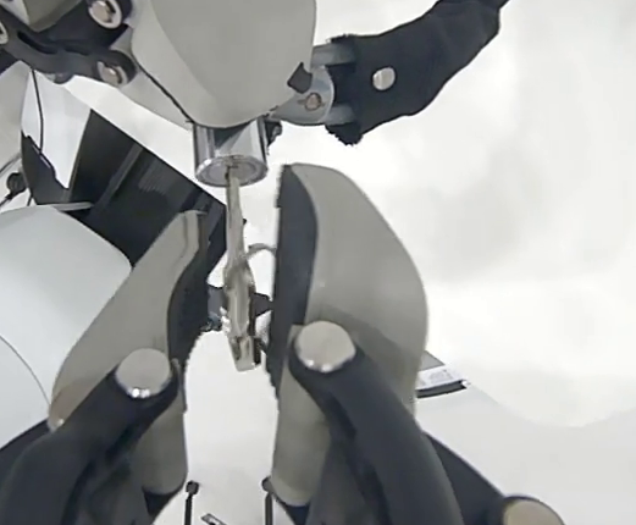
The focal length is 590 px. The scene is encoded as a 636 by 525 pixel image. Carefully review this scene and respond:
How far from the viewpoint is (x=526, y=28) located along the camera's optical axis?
358 mm

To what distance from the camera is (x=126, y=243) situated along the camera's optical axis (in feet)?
3.054

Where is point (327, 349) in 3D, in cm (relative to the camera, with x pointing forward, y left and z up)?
(8.9, -0.1, -1.3)

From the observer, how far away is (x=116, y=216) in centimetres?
95.0

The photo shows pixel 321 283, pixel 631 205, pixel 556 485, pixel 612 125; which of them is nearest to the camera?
pixel 321 283

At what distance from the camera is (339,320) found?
99mm

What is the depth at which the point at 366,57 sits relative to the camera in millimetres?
168

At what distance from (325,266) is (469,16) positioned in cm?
12.5

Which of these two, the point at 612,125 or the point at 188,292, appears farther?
the point at 612,125

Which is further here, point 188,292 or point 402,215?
point 402,215

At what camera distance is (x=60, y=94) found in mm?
874

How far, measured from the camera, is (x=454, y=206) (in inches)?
18.20

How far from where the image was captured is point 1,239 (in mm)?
567

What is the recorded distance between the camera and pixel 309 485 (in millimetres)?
92

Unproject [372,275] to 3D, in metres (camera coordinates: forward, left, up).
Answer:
(0.102, -0.008, -0.003)

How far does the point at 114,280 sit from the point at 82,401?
578 millimetres

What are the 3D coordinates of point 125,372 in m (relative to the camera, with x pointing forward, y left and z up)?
(0.084, 0.029, -0.017)

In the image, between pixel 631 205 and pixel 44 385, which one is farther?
pixel 44 385

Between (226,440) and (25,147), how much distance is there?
1610 mm

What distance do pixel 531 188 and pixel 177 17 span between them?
361mm

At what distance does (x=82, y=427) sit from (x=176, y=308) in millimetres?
31

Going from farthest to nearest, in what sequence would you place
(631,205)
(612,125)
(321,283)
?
(631,205) → (612,125) → (321,283)

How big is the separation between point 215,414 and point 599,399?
1.841 metres
